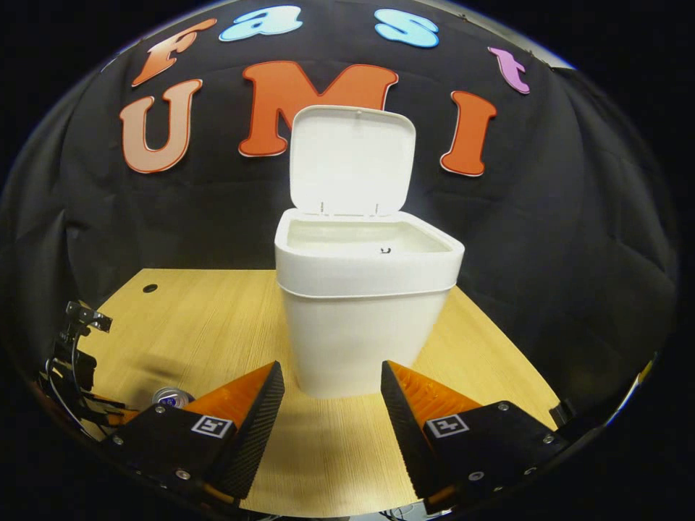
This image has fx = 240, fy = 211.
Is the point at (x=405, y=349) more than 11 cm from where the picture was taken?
yep
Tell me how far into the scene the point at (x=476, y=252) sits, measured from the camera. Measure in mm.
The point at (x=476, y=252) sits about 664 mm away.
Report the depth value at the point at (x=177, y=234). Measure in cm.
55.1 cm or so.
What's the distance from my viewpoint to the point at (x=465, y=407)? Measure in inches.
Roughly 3.0 in from the viewpoint.
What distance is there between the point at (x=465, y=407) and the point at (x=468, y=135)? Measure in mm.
Around 623 mm, point to point.
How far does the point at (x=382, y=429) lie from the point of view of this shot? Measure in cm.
Close to 26.9 cm.
